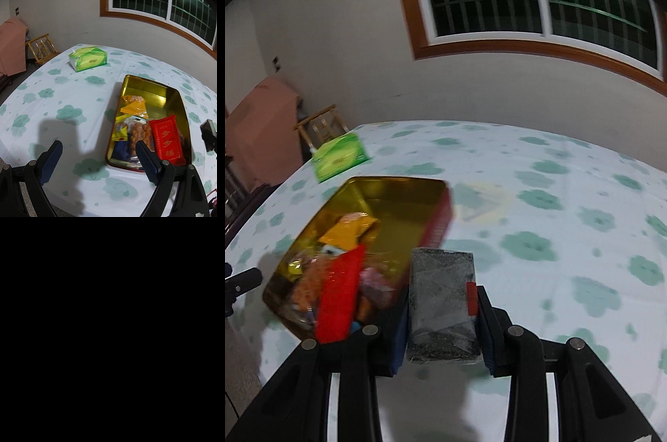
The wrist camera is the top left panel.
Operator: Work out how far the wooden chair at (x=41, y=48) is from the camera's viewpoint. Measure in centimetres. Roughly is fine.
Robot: The estimated depth of the wooden chair at (x=41, y=48) from the camera is 114 cm.
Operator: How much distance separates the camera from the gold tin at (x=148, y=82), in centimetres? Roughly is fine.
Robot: The range from the camera to the gold tin at (x=148, y=82) is 28 cm.
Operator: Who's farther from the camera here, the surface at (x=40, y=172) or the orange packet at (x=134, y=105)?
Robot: Of the surface at (x=40, y=172) and the orange packet at (x=134, y=105), the one with the larger depth is the orange packet at (x=134, y=105).
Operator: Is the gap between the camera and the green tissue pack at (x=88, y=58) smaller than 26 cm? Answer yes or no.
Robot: No.
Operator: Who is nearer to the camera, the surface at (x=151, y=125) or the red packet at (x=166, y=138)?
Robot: Looking at the surface at (x=151, y=125) and the red packet at (x=166, y=138), what sits nearer the lens is the red packet at (x=166, y=138).
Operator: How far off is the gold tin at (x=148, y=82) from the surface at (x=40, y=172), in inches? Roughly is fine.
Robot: The distance of the surface at (x=40, y=172) from the gold tin at (x=148, y=82) is about 12 in.
